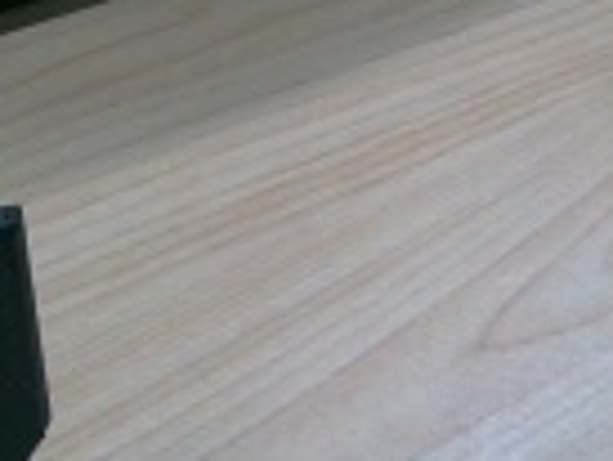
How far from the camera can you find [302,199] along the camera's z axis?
0.698 ft

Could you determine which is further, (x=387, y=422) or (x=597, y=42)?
(x=597, y=42)

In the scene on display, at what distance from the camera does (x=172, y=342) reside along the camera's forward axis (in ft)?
0.61

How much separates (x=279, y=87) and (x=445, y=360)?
0.314 ft

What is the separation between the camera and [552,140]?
8.73 inches

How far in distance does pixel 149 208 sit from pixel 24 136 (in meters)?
0.05

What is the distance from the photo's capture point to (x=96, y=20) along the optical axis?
285 millimetres

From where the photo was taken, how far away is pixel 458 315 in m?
0.19

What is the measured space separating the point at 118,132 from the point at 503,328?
10.7 centimetres

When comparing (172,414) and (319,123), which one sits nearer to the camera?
(172,414)

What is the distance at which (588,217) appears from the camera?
7.98 inches

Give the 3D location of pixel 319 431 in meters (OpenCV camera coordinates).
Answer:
(0.003, 0.035, 0.172)

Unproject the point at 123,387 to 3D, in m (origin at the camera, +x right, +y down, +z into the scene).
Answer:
(-0.032, 0.028, 0.180)

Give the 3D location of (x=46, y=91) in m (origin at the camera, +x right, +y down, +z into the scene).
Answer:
(-0.066, -0.036, 0.256)

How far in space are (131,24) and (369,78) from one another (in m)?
0.08

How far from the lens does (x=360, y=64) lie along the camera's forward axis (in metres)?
0.25

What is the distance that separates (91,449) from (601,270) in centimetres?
10.2

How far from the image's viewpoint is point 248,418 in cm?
17.5

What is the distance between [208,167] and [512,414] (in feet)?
0.30

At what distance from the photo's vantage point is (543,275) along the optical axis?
0.19m
